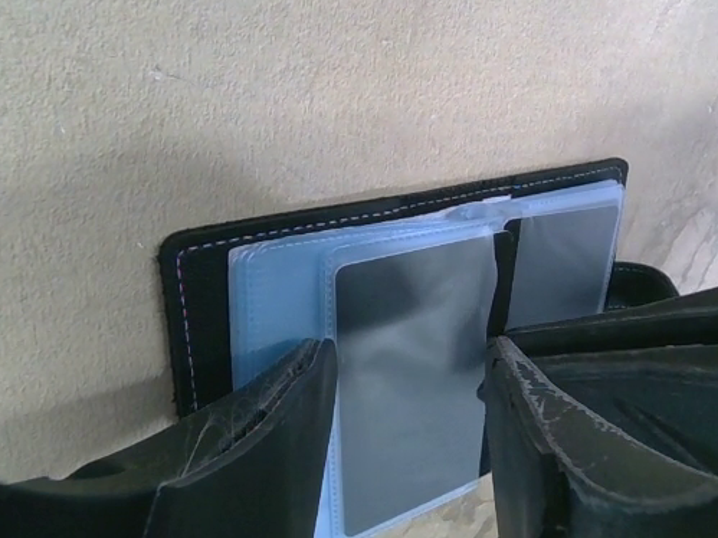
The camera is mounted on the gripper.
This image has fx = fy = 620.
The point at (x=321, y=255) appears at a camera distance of 148 mm.
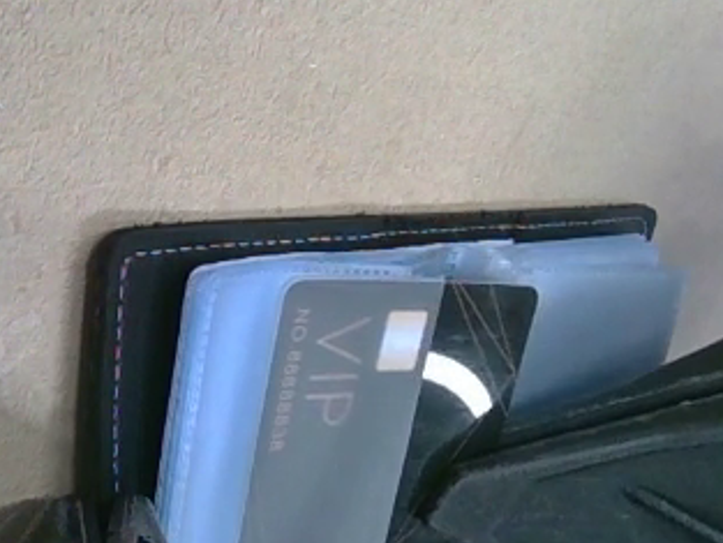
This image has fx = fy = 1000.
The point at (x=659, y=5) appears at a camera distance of 229 mm.
